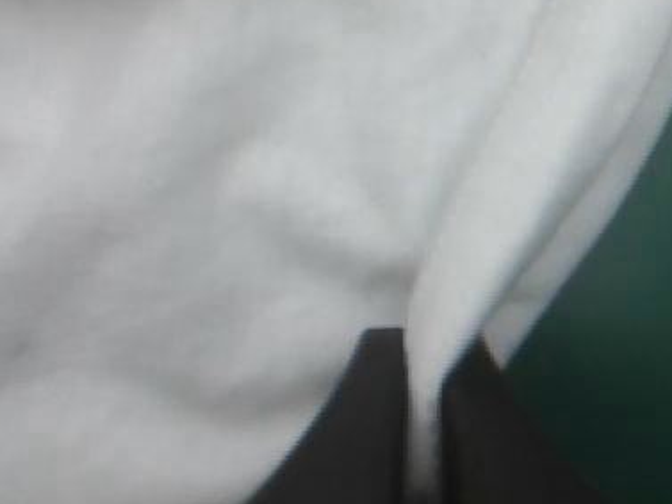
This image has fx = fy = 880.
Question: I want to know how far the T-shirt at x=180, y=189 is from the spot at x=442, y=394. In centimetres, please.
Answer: 4 cm

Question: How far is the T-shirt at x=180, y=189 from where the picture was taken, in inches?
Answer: 4 in

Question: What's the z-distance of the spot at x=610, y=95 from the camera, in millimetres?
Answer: 103 mm

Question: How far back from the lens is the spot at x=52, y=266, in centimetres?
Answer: 11 cm

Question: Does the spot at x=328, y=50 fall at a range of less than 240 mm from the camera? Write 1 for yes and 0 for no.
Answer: 1

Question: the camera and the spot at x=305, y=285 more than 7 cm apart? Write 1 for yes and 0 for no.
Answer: 1

